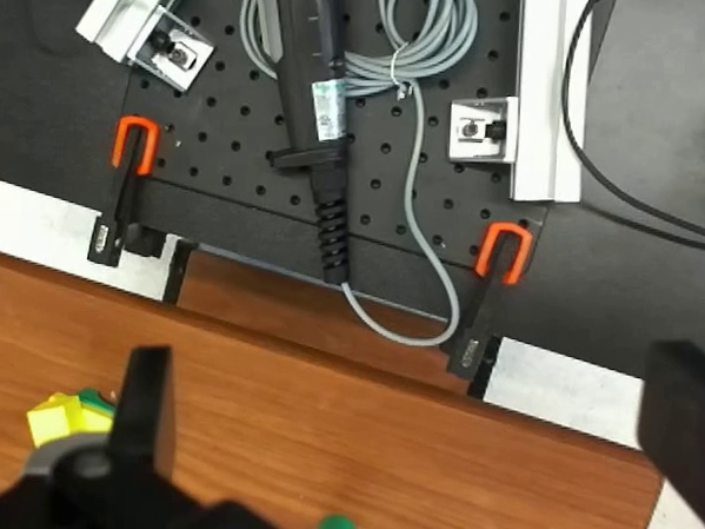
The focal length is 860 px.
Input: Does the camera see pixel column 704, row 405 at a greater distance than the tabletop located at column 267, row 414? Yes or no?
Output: no
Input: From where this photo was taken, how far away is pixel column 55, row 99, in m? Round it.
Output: 0.63 meters
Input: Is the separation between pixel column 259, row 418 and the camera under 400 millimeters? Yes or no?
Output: no
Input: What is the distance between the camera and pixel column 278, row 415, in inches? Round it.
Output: 26 inches
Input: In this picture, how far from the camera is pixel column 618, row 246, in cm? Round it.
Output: 59 centimeters
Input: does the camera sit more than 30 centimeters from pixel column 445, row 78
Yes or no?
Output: yes
